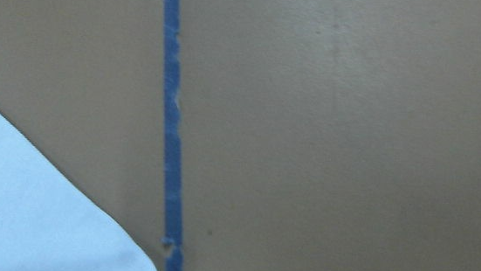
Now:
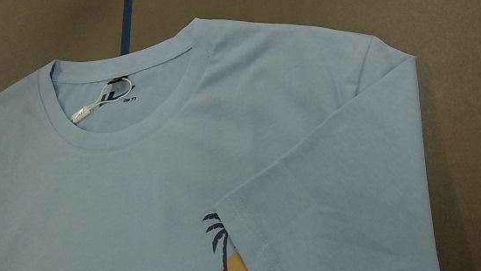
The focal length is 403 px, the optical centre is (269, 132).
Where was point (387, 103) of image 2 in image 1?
out of view
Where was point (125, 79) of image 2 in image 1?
out of view
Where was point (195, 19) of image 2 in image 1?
out of view
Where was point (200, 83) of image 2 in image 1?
out of view
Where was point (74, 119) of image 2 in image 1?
out of view
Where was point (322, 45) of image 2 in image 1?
out of view
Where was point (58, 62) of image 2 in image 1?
out of view
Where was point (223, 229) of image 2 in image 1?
out of view
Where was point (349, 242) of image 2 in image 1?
out of view
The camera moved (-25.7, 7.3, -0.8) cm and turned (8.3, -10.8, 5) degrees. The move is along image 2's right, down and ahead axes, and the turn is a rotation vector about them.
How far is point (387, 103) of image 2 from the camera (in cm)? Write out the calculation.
Match in image 1: out of view, so can't triangulate
Depth ~ 28.9 cm
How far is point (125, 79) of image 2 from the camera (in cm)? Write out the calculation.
Match in image 1: out of view, so can't triangulate
Depth ~ 37.9 cm
